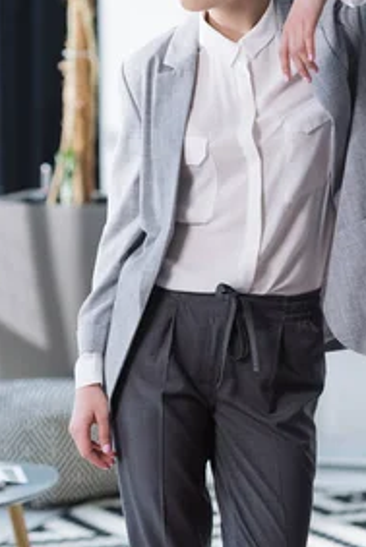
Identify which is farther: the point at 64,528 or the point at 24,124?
the point at 24,124

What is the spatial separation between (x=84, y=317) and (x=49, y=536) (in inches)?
128

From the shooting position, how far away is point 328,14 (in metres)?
3.99

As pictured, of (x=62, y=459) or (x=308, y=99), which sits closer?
(x=308, y=99)

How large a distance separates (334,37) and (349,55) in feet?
0.14

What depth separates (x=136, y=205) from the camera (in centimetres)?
413

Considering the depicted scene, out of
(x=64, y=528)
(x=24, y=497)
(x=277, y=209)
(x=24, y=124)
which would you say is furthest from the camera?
(x=24, y=124)

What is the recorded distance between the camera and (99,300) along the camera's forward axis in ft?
13.7

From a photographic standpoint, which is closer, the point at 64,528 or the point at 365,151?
the point at 365,151

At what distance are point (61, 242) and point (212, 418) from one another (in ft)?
14.0

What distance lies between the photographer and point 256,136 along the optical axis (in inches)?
156

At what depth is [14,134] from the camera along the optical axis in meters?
9.56

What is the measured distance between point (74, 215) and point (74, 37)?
0.57 m

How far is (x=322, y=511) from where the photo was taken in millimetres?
7788

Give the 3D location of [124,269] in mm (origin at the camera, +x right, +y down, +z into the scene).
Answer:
(-85, -6, 4125)

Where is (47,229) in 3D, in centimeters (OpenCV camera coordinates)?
(-40, -13, 838)

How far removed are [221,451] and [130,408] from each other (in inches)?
5.7

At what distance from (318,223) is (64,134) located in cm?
462

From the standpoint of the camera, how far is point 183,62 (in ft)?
13.2

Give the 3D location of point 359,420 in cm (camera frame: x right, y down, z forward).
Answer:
(53, 44, 853)

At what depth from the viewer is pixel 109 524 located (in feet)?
24.8

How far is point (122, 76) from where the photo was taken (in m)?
4.14

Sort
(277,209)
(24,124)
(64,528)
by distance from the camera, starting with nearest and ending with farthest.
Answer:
(277,209) < (64,528) < (24,124)
